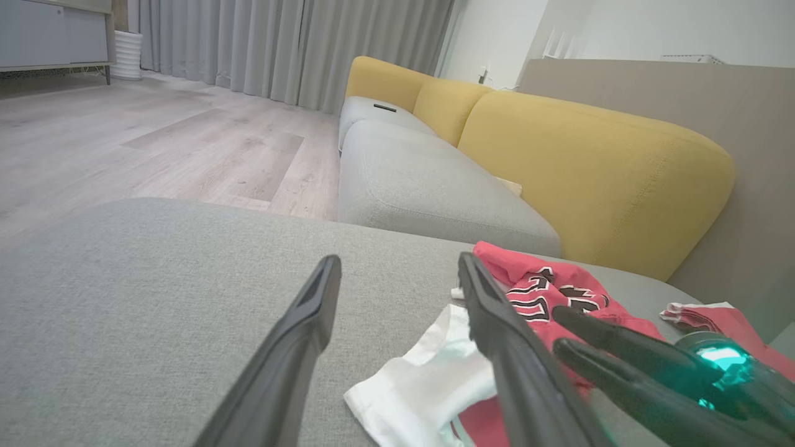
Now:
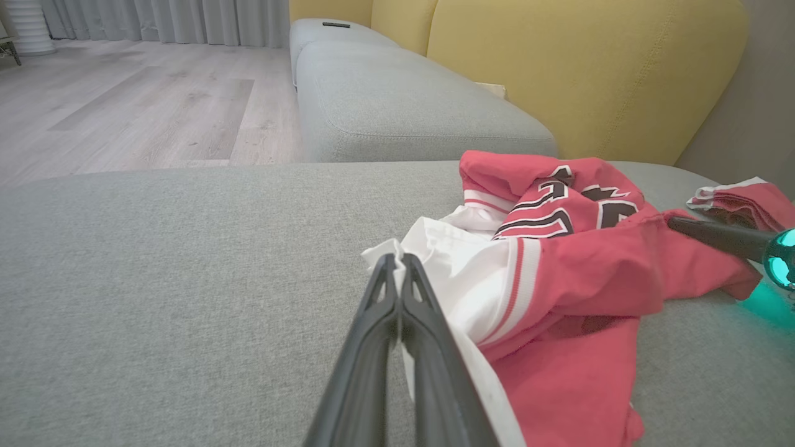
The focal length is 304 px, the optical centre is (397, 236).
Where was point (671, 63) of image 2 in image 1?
[663, 193]
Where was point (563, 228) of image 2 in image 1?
[541, 311]
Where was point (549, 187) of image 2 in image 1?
[536, 280]
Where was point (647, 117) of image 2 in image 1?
[641, 234]
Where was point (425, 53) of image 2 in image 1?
[456, 144]
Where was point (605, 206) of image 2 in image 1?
[573, 301]
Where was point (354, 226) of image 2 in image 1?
[387, 281]
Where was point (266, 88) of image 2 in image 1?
[313, 146]
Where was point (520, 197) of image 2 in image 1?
[515, 283]
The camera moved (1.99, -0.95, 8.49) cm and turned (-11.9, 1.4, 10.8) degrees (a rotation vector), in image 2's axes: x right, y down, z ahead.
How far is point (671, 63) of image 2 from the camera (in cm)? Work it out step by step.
Same point in image 1: (663, 193)
Lens distortion: too large to triangulate
Depth by eye ~ 56.4 cm
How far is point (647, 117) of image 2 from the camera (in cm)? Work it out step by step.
Same point in image 1: (641, 234)
Lens distortion: too large to triangulate
Depth by eye ~ 63.1 cm
